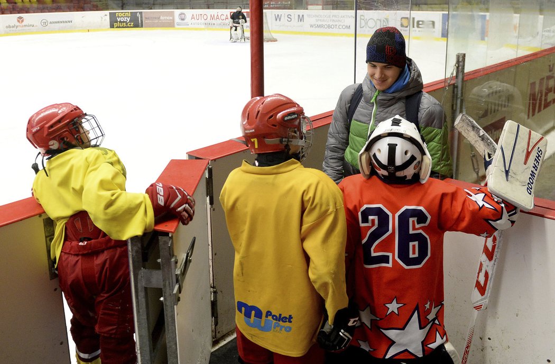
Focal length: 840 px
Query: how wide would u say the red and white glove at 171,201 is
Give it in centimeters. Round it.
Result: About 14 centimeters, judging by the image.
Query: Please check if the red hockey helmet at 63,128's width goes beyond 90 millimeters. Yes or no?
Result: yes
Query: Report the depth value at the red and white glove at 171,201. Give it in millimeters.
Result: Maybe 3187 millimeters.
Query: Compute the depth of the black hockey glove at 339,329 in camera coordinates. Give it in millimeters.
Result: The black hockey glove at 339,329 sits about 3122 millimeters away.
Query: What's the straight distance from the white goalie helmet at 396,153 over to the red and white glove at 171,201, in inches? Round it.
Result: Estimated: 34 inches.
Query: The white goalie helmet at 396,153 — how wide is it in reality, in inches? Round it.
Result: It measures about 10 inches.
